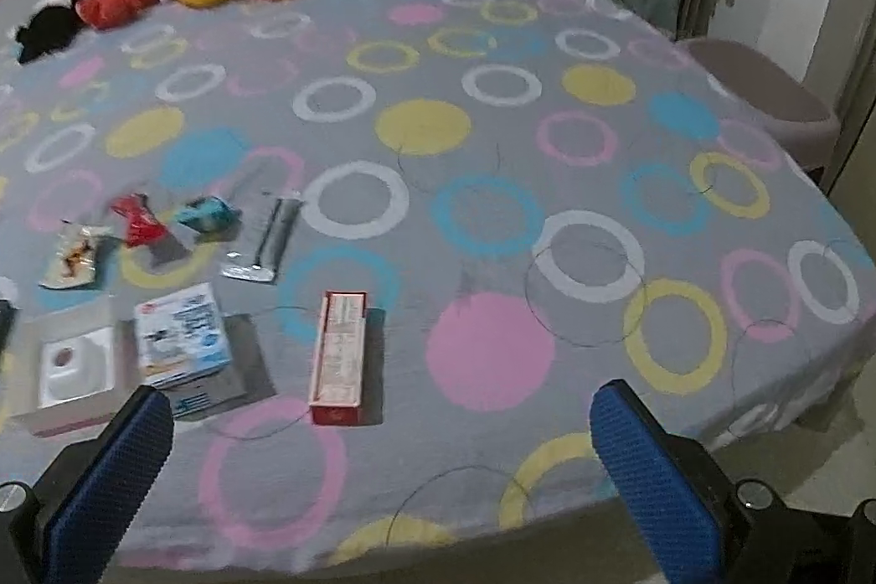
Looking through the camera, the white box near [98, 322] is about 368mm away.
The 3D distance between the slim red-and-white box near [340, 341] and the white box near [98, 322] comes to 201mm.
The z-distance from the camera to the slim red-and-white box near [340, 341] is 351mm.
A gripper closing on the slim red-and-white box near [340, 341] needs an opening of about 35mm.
